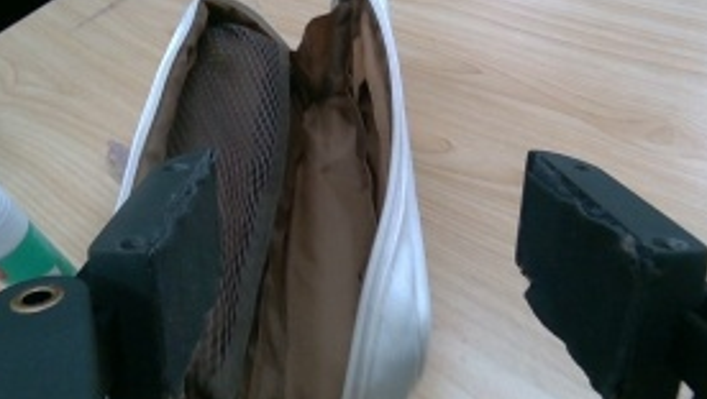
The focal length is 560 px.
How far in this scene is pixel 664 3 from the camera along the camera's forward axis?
14.03 inches

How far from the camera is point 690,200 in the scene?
0.871 feet

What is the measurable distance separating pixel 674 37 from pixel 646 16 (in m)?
0.025

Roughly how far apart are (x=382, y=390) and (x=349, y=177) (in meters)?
0.160

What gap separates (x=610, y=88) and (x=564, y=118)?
36 mm

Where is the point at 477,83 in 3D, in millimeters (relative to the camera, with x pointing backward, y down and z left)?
(-338, -71, -75)

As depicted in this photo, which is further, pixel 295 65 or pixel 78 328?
pixel 295 65

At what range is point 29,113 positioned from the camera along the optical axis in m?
0.391

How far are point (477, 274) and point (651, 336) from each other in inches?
7.42

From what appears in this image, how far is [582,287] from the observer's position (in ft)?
0.259

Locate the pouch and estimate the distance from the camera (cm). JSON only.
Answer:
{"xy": [295, 234], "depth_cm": 26.6}

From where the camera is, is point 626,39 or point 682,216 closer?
point 682,216

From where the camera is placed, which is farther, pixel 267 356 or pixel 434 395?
pixel 434 395

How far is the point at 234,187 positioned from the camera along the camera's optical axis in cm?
21.8

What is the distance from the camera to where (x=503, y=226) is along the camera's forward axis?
0.272 meters

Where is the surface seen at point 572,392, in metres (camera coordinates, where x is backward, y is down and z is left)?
(-0.221, 0.073, -0.083)

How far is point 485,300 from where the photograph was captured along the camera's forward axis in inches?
9.83

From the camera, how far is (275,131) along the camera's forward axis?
0.253m
